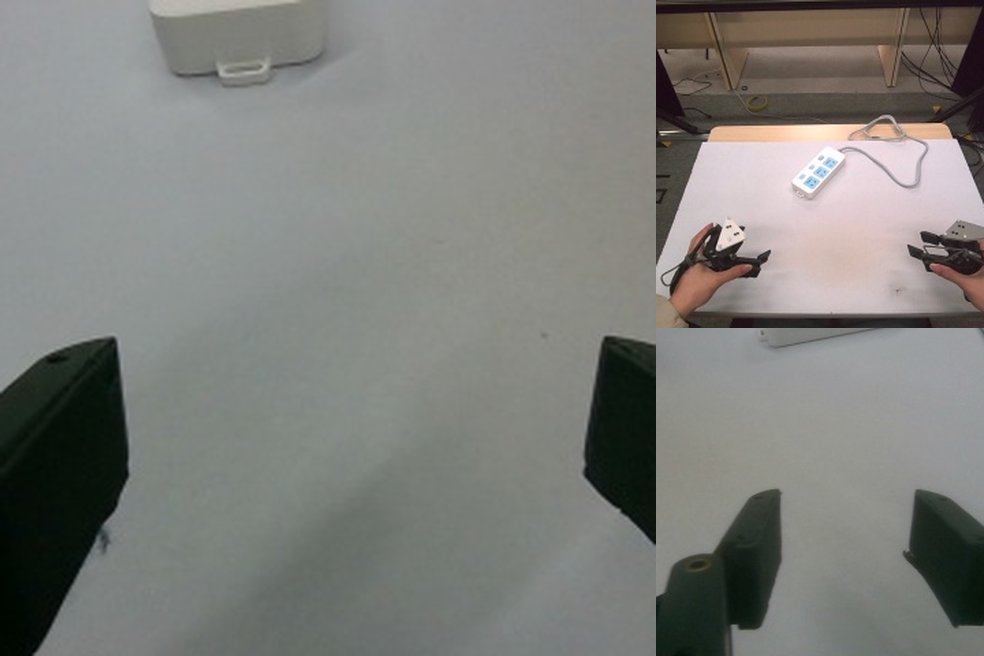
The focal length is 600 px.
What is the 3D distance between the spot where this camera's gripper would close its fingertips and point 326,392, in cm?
6.2

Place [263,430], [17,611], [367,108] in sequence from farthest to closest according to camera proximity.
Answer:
[367,108] → [263,430] → [17,611]

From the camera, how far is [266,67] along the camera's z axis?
25.1cm

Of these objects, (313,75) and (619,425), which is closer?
(619,425)

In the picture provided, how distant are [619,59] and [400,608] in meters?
0.231

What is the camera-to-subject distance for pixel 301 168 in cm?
22.5

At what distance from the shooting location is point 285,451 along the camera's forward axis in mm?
165

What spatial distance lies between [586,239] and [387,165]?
0.075 metres

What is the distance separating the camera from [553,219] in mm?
204

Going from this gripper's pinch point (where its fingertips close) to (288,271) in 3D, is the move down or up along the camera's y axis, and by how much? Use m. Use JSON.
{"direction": "up", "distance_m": 0.026}

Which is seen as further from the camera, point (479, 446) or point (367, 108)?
point (367, 108)

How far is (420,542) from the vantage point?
15.0 centimetres

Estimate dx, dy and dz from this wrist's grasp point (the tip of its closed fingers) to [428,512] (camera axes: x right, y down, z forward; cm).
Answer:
(1.9, 4.0, 4.1)

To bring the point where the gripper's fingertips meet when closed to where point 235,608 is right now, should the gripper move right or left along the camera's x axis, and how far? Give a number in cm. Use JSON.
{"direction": "left", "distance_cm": 2.9}

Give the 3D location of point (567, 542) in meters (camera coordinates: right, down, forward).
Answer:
(0.059, 0.053, 0.148)

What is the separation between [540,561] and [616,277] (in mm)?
94

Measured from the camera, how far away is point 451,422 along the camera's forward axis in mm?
167

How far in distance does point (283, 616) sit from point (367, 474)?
4.1cm

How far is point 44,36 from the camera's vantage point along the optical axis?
28.8 cm

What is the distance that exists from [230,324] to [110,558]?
76 millimetres

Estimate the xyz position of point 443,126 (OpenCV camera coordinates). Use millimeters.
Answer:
(45, -78, 232)

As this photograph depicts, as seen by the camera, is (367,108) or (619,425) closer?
(619,425)

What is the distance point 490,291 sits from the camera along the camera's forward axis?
7.49 inches

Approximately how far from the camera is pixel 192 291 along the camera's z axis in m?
0.198

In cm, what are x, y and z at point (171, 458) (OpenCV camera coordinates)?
(-4.4, 3.7, 16.6)

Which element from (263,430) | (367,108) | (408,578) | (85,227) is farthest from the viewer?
(367,108)

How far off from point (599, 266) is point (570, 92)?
0.088 m
